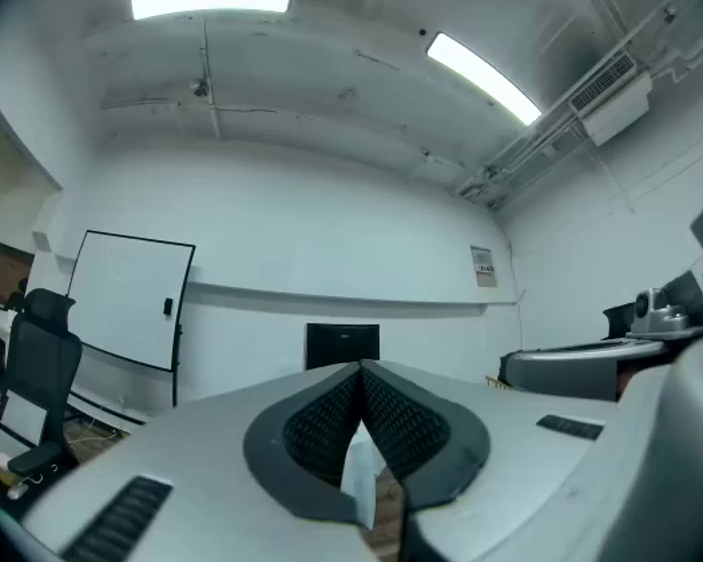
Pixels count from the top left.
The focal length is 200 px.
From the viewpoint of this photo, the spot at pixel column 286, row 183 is 69 in away.
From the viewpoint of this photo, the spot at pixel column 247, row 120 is 61 in away.
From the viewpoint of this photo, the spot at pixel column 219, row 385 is 54 in away.
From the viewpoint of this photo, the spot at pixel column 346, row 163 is 80 in away.
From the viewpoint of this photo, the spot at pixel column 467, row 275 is 85 in away.
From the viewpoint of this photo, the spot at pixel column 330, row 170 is 77 in away.
